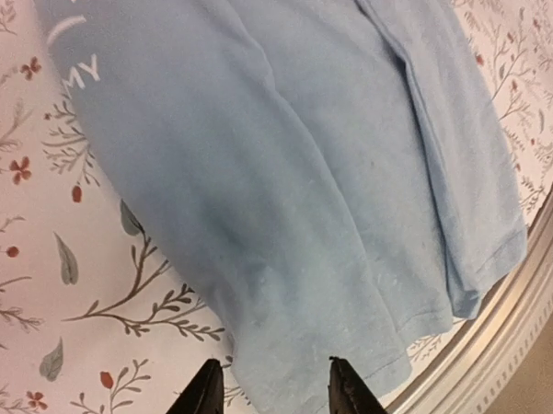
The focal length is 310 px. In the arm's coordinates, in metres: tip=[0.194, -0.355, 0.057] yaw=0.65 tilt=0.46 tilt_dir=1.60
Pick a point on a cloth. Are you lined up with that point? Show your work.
Cloth: at (306, 149)
Going straight down, the gripper lands at: (243, 307)
Error right in the image: about 0.036 m
Error up in the image: about 0.080 m
Image right, in the arm's axes = (cos(yaw), sin(yaw)) = (cos(0.65), sin(0.65)) = (0.796, 0.605)
Image up, in the arm's axes = (-sin(yaw), cos(yaw)) = (-0.605, 0.796)
Move = error right * image right + error up * image up = 0.036 * (0.796, 0.605) + 0.080 * (-0.605, 0.796) = (-0.020, 0.085) m
Goal = tip + move = (0.194, -0.355) + (-0.020, 0.085) = (0.174, -0.270) m
Distance to move = sqrt((-0.020)^2 + 0.085^2) = 0.087 m
Lined up (within 0.02 m)? 0.087 >= 0.02, so no
